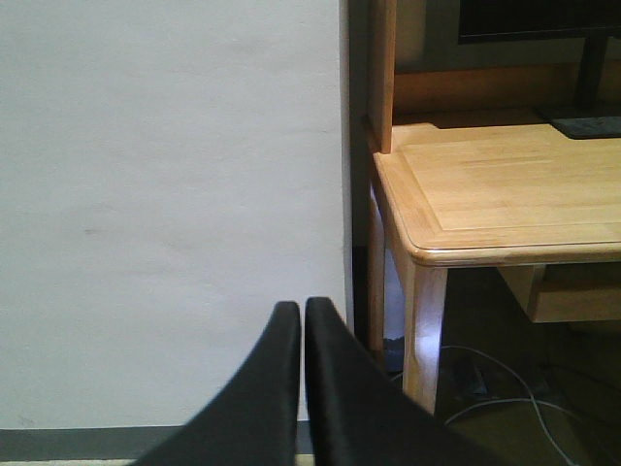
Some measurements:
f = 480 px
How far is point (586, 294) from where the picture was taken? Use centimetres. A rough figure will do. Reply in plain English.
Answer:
The distance between the lens and point (586, 294) is 56 centimetres.
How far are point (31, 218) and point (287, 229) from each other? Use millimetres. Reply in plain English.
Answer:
The distance of point (31, 218) from point (287, 229) is about 444 millimetres.
